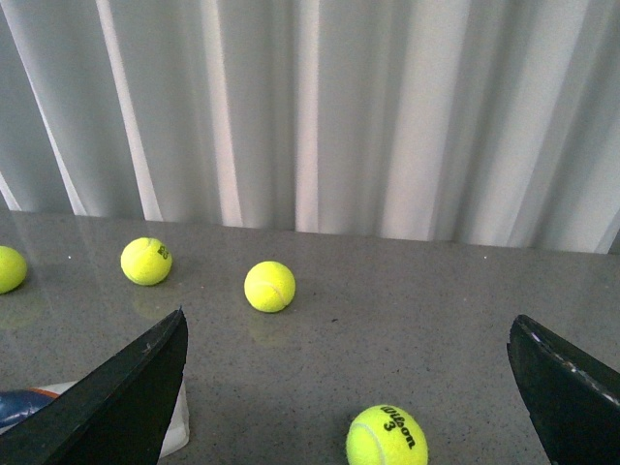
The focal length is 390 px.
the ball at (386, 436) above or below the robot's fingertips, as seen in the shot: below
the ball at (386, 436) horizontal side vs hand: right
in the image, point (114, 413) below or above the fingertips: below
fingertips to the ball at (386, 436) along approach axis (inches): 4.2
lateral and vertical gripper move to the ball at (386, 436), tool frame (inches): right: 2.0 / down: 8.5
